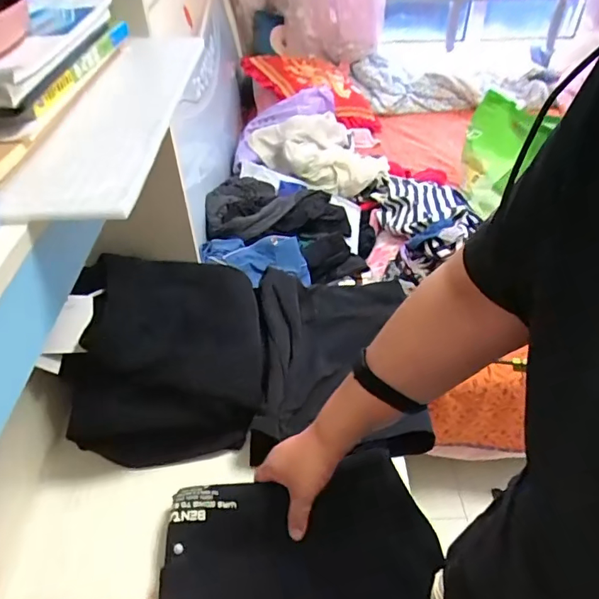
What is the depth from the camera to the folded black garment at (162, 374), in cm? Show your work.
Edges: (159, 261), (159, 466)
True span parallel to the image plane ≈ 31.8 cm
Span in the image = 466 - 261 = 205 px
Focal length ≈ 480 px
Depth = focal length * true span / span in the image = 480 * 31.8 / 205 = 74.5 cm
